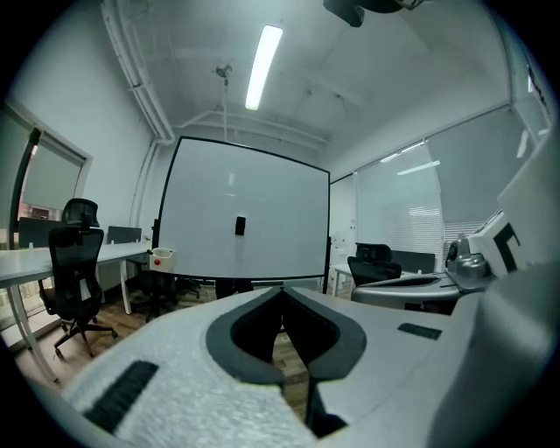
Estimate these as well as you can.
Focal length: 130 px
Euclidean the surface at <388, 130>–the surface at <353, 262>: 222 centimeters
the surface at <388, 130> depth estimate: 154 centimeters
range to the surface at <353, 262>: 117 centimeters
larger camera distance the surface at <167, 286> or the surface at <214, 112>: the surface at <214, 112>
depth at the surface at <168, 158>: 217 centimeters
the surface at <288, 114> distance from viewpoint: 240 centimeters
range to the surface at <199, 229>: 70 centimeters
